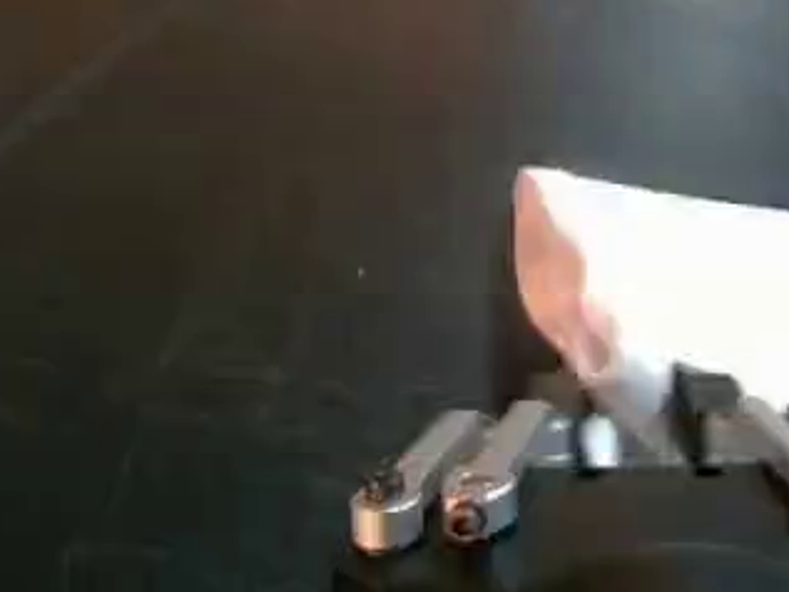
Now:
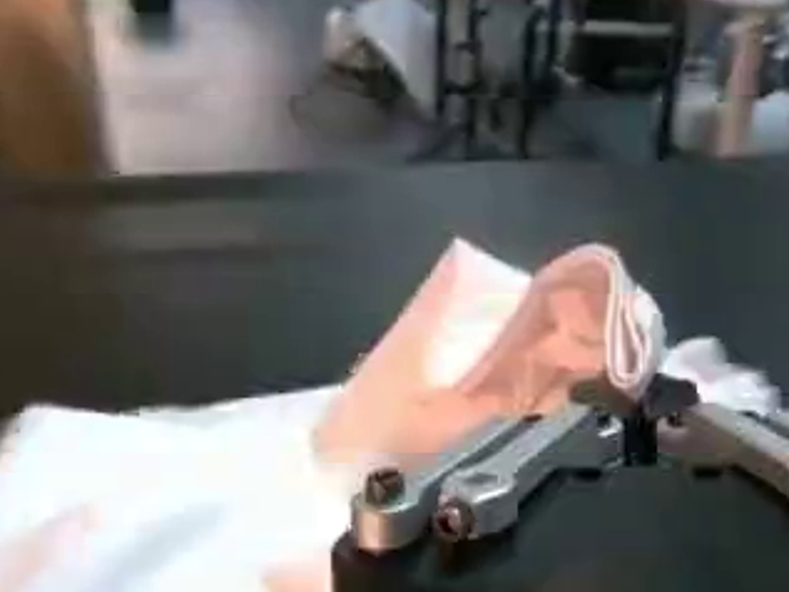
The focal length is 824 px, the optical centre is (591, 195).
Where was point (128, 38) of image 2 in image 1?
out of view
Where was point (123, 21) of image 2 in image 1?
out of view
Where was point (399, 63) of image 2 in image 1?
out of view
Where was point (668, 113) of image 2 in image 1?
out of view
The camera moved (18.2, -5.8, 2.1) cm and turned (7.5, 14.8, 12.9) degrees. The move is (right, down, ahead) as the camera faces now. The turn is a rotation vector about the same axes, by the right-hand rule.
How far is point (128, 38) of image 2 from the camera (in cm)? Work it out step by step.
Same point in image 1: out of view, so can't triangulate
Depth by eye ≈ 435.5 cm
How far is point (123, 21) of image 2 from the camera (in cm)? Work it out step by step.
Same point in image 1: out of view, so can't triangulate
Depth by eye ≈ 469.4 cm
